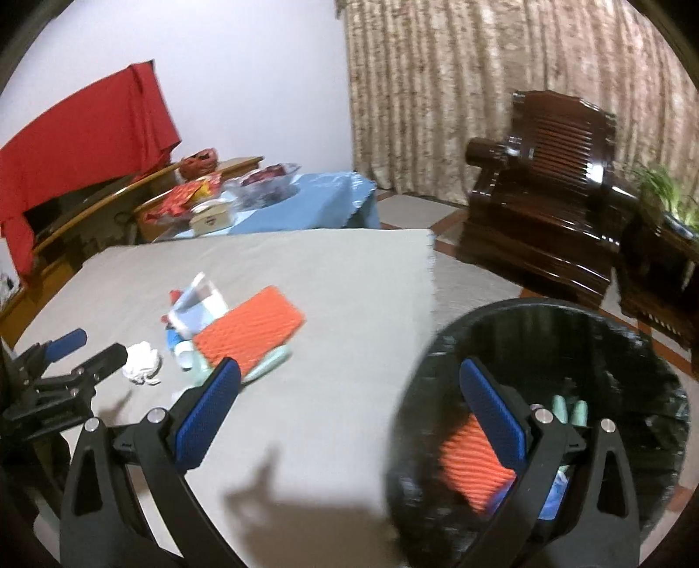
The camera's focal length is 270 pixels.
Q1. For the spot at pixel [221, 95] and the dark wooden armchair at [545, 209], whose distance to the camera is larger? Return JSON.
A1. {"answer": "spot at pixel [221, 95]"}

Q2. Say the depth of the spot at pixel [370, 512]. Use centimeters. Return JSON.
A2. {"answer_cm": 15.4}

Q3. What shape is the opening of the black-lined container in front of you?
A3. The opening is round.

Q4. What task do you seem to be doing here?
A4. I seem to be clearing items off the table and putting them into the bin.

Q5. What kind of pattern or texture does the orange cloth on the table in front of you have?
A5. It has a ridged, ribbed texture running across it.

